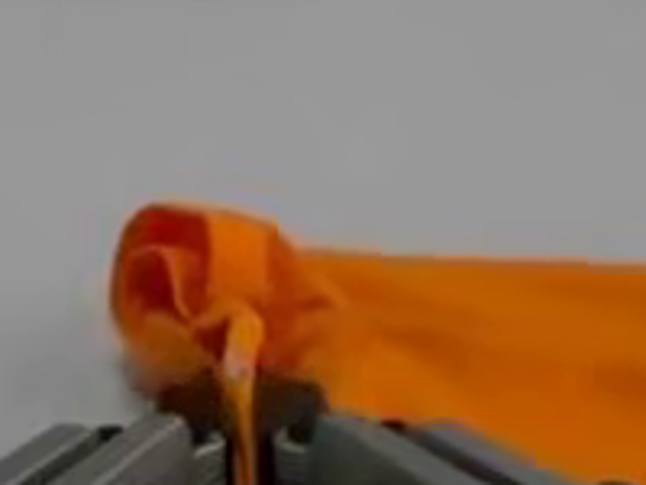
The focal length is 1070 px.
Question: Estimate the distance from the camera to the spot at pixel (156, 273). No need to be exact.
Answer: 265 mm

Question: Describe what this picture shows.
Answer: A grey gripper pinches part of a bunched-up orange cloth that lies on a plain light grey surface and stretches off to the right.

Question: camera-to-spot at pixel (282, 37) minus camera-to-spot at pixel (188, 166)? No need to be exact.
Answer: 75 mm

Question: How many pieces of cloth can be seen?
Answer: Just one

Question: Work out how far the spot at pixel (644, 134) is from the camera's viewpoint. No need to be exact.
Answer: 372 mm

